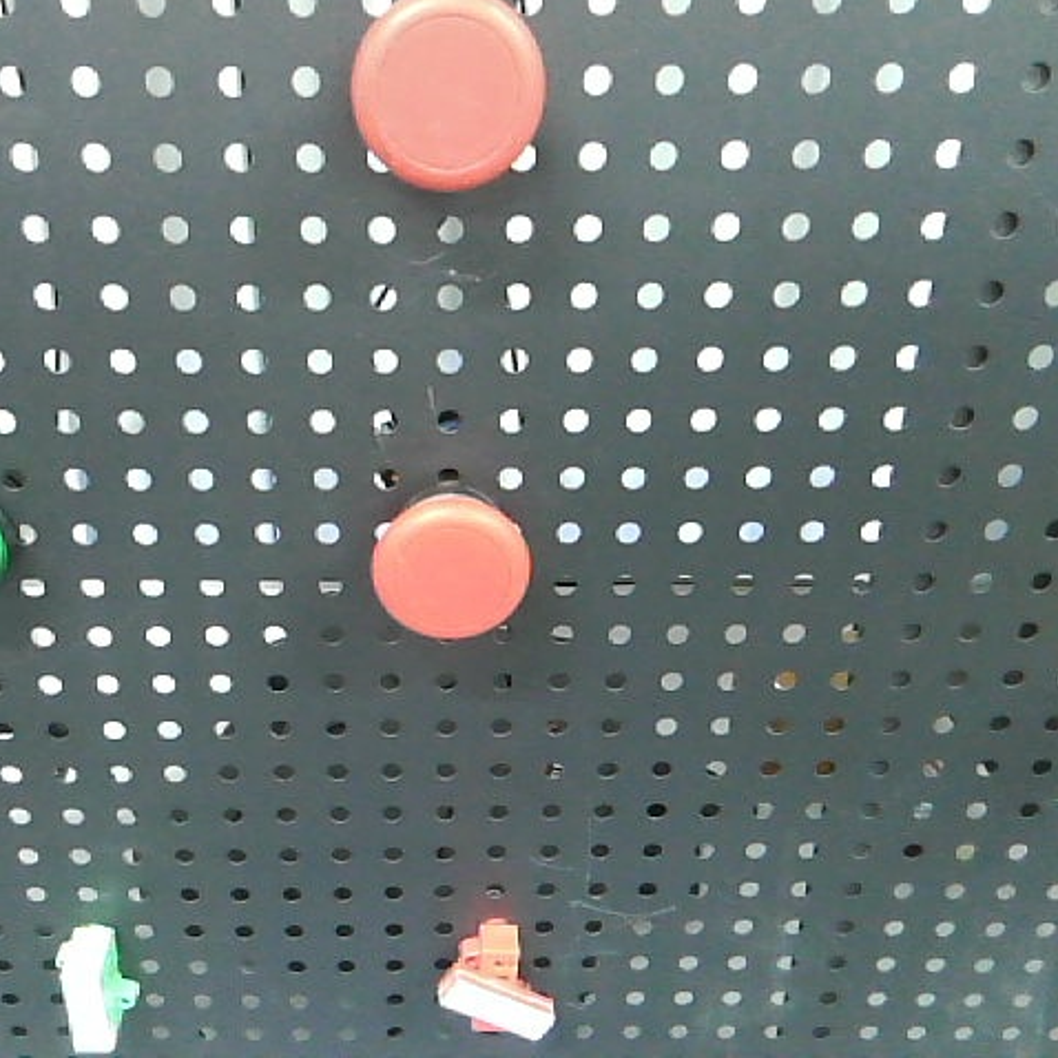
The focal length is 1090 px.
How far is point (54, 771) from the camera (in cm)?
32.0
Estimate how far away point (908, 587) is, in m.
0.294
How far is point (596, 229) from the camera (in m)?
0.251
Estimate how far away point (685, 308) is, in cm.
25.8
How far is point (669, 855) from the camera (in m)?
0.337
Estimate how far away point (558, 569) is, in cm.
28.9
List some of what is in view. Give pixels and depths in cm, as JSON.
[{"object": "black perforated pegboard panel", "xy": [144, 282], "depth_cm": 25.5}]
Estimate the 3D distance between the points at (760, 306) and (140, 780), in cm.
21.5
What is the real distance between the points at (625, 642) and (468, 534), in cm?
6.8
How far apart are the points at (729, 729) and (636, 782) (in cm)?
3.1
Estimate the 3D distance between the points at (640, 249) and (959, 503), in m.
0.110
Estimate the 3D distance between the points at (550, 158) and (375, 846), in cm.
20.5
